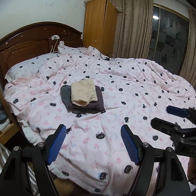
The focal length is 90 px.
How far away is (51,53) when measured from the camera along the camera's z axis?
0.87 meters

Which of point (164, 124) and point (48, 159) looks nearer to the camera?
point (48, 159)

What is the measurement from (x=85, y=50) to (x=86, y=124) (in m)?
1.23

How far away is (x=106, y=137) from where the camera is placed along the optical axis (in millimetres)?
307

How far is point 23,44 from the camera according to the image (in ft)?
2.10

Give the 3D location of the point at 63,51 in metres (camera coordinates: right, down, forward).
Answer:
(-0.449, -0.641, 1.075)

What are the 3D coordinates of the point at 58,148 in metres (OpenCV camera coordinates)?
(-0.042, 0.054, 0.081)

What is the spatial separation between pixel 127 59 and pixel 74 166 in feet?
3.67

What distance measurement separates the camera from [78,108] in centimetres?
39.8

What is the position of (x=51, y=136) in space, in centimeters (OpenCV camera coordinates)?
(-4.9, 4.1, 8.4)

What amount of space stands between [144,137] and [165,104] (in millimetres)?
413

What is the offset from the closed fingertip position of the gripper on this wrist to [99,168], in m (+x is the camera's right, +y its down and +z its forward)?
(0.017, 0.178, 0.100)

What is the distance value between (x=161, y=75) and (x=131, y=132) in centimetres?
98.8

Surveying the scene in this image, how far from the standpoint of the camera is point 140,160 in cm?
5.8

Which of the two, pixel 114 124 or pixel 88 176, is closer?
pixel 88 176

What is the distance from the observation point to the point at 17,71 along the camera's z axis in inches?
19.73

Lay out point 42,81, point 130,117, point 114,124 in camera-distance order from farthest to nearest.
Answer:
point 42,81 > point 130,117 > point 114,124

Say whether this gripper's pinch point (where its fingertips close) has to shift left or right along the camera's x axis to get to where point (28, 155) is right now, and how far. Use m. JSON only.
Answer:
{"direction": "left", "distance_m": 0.054}

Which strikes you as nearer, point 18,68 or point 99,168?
point 99,168

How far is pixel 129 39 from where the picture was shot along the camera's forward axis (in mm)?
1706

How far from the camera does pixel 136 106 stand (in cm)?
50.0

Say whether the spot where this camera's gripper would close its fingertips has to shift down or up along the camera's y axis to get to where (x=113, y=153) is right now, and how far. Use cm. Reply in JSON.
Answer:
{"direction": "down", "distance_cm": 14.0}

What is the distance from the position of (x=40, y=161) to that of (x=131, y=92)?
0.66m

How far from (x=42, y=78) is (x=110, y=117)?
1.622 feet

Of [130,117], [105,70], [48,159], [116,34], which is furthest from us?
[116,34]

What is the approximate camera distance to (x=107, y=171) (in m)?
0.22

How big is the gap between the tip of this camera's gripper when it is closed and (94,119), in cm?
24.5
